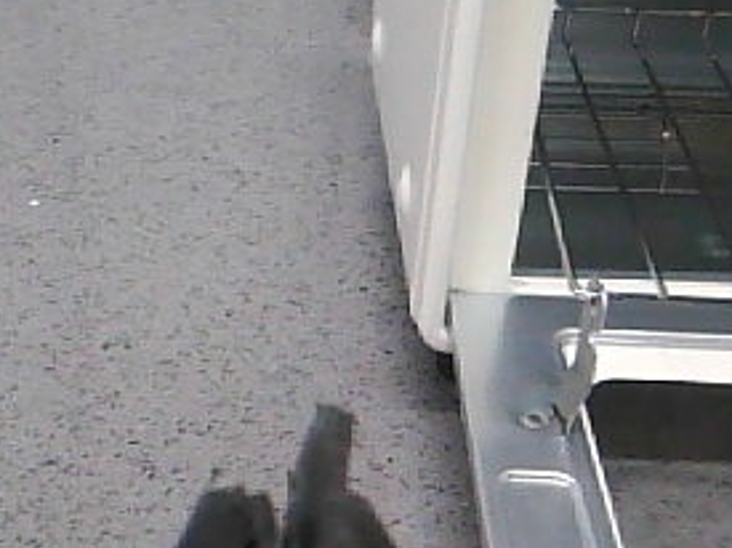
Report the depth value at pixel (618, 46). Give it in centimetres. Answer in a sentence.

Seen from the camera, pixel (618, 46) lies at a depth of 55.4 centimetres.

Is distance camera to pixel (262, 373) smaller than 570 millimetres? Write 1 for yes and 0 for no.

1

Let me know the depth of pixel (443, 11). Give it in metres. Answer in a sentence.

Pixel (443, 11) sits 0.341 metres from the camera.

